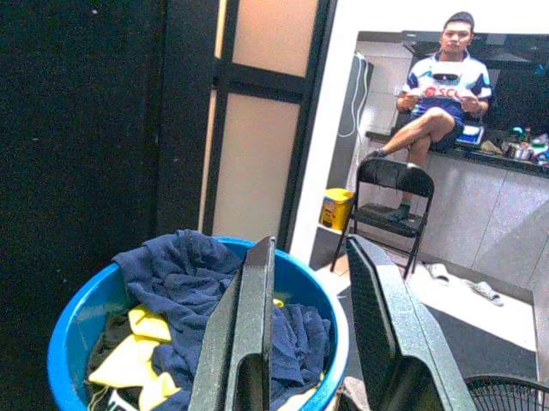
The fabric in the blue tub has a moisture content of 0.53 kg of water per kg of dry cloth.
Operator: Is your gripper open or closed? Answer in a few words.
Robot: It is open.
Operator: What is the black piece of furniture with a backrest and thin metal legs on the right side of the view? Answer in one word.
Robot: Chair
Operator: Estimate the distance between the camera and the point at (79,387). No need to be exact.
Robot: Roughly 34 cm.
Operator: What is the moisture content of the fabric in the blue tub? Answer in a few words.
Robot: 0.53 kg of water per kg of dry cloth
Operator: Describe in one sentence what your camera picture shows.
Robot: Your gripper jaws are in front of a blue tub of dark blue and yellow fabric, while a man in a cap sits on a counter in the background behind a black chair.
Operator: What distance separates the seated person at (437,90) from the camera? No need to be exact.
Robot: Roughly 193 cm.
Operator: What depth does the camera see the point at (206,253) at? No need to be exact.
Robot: Roughly 47 cm.
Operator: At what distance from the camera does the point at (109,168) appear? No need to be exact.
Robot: Roughly 45 cm.
